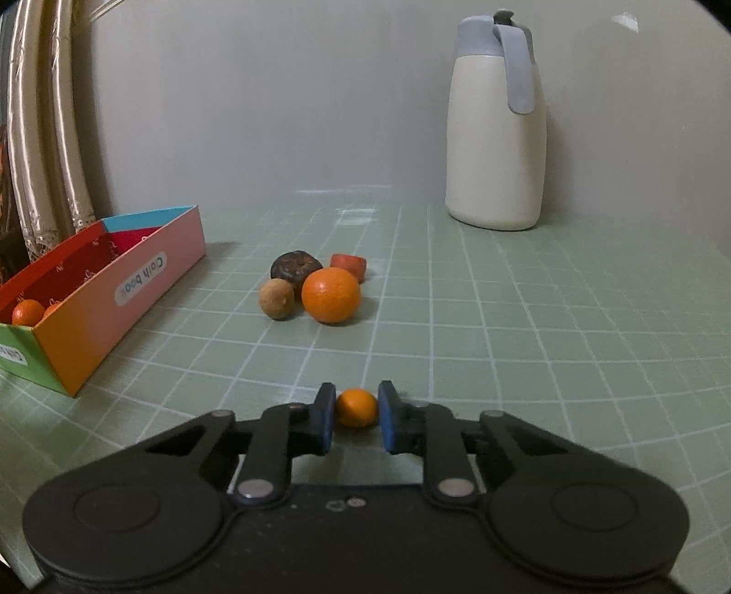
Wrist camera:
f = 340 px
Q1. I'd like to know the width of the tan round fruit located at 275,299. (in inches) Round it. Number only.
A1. 1

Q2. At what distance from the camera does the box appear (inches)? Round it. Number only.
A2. 7

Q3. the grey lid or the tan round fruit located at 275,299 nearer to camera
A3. tan round fruit

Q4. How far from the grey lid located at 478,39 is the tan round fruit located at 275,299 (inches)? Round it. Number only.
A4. 14

